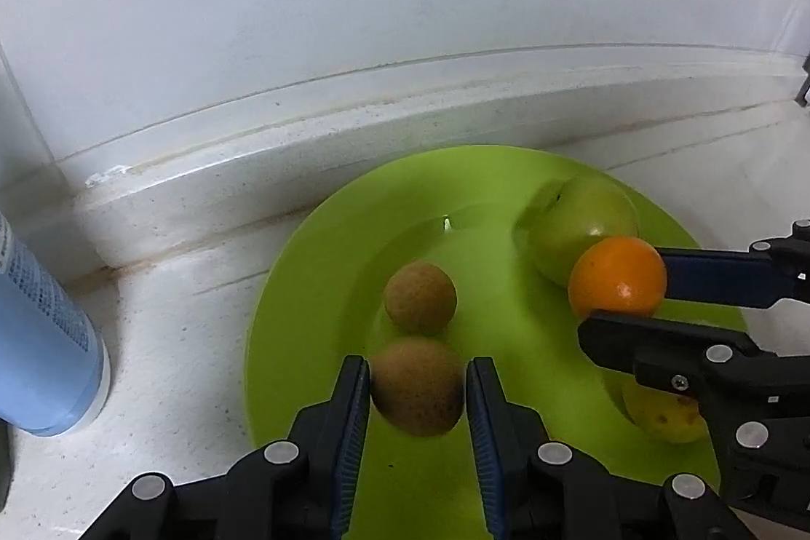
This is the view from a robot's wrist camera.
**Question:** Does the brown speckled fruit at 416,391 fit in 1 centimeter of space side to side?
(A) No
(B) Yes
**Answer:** (A)

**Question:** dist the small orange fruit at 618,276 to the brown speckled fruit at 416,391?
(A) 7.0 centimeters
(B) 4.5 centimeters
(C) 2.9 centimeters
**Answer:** (A)

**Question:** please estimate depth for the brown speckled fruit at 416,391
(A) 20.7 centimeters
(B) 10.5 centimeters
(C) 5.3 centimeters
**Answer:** (B)

